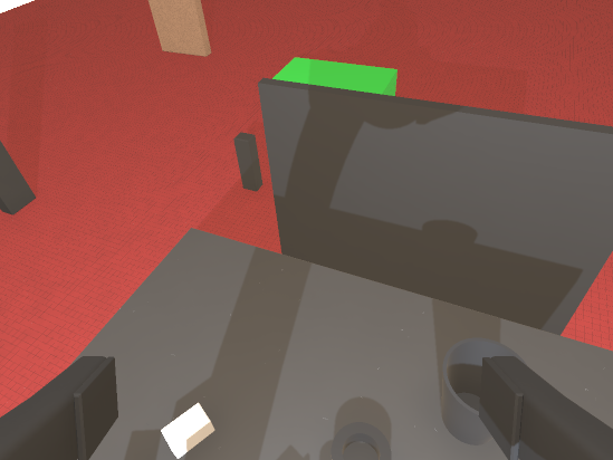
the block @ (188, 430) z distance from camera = 39.4 cm.
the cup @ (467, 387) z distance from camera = 41.9 cm.
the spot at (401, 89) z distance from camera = 250.4 cm.
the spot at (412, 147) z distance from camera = 67.7 cm.
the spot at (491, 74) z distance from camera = 257.8 cm.
